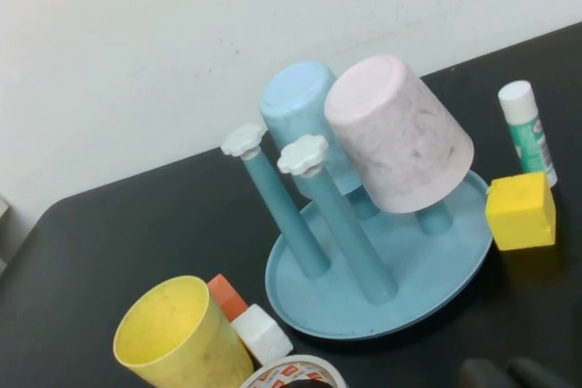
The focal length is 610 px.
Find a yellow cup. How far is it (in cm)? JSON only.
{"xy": [205, 363], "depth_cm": 37.7}
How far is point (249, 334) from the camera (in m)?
0.412
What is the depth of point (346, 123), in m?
0.342
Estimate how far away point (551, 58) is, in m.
0.500
